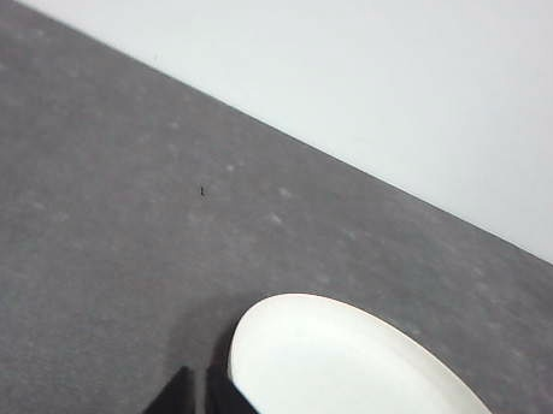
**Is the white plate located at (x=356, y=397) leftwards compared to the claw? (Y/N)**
N.

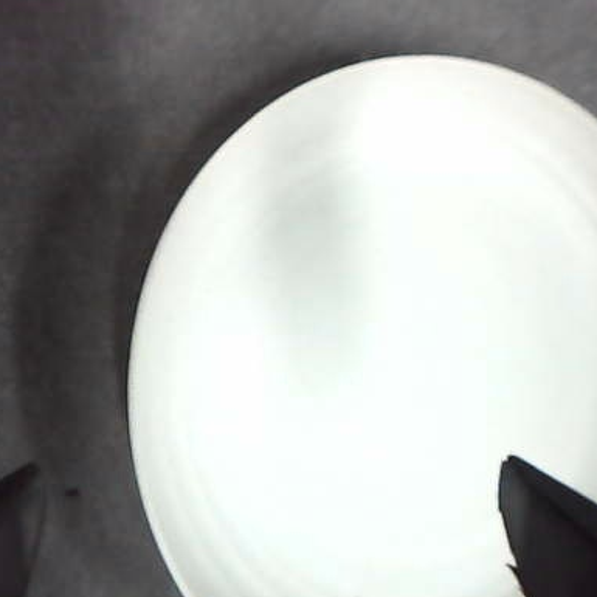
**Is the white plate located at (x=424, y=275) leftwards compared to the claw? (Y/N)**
N.

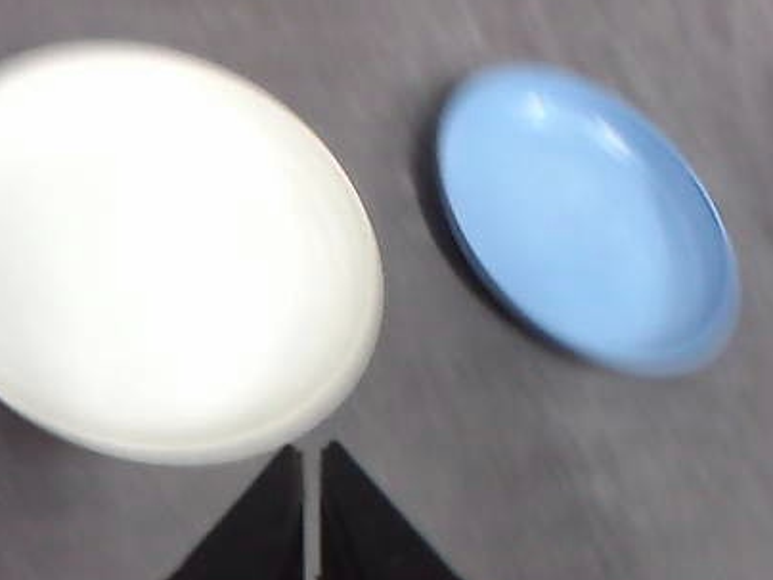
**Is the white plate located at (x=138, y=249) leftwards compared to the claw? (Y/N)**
Y.

